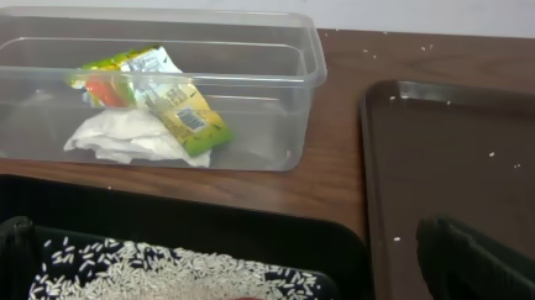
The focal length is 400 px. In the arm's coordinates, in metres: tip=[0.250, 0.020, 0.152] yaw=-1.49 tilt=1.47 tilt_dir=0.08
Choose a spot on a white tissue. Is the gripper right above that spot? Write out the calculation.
White tissue: at (129, 136)
Spot straight below the gripper: below the image
Error right in the image ≈ -0.081 m
Error up in the image ≈ 0.201 m
Image right, in the arm's axes = (cos(yaw), sin(yaw)) = (cos(-1.49), sin(-1.49)) = (0.081, -0.997)
Image up, in the arm's axes = (-sin(yaw), cos(yaw)) = (0.997, 0.081)
Move = error right · image right + error up · image up = -0.081 · (0.081, -0.997) + 0.201 · (0.997, 0.081) = (0.194, 0.097) m
Target = tip + move = (0.250, 0.020) + (0.194, 0.097) = (0.444, 0.117) m
Length of the move = √(0.194² + 0.097²) = 0.217 m
Lined up (within 0.02 m)? 0.217 ≥ 0.02, so no
